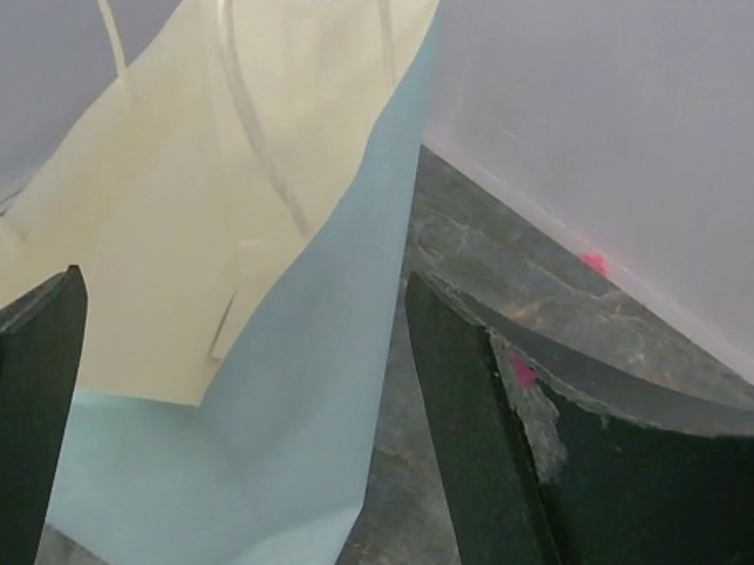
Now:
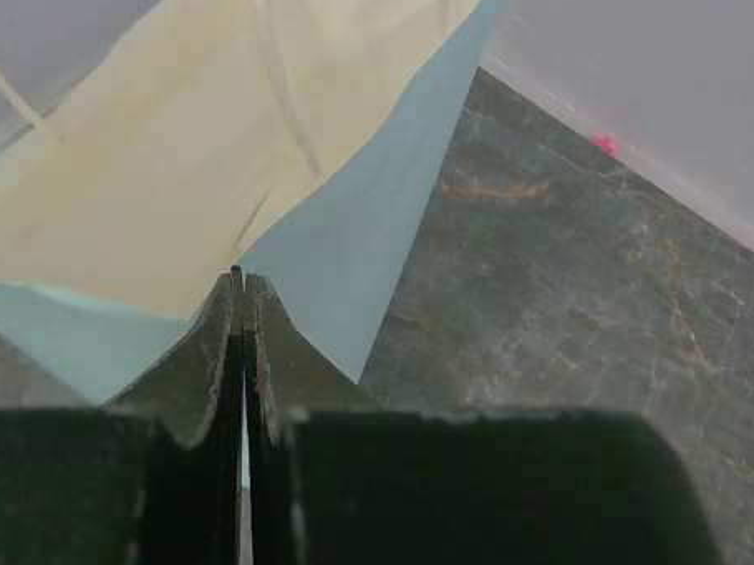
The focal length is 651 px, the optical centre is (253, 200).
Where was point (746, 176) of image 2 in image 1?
[746, 308]
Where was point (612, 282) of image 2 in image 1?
hidden
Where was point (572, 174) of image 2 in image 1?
[563, 295]
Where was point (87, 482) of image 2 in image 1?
on the gripper
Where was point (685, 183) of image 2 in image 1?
[681, 309]
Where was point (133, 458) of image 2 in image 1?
on the gripper
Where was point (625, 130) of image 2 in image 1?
[617, 250]
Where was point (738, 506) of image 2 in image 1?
out of view
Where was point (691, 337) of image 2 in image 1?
hidden
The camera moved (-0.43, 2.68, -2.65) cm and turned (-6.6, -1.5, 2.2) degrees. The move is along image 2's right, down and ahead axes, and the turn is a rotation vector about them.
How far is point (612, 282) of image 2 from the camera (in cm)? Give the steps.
Same point in image 1: hidden, so can't triangulate
Estimated depth ≈ 46.2 cm
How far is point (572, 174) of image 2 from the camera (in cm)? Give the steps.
Same point in image 1: (563, 295)
Lens distortion: small
Without the rotation = (563, 295) rotated by (6.6, 1.5, -2.2) degrees = (583, 208)
Parallax in y = 208 − 174 = 34 px
Pixels from centre = 208 − 200 = 8 px
Depth = (focal length × move down − pixels from centre × move ahead) ÷ parallax = (651 × 2.68 − 8 × (-2.65)) ÷ 34 = (1744.68 − (-21.2)) ÷ 34 = 1765.88 ÷ 34 = 51.9 cm
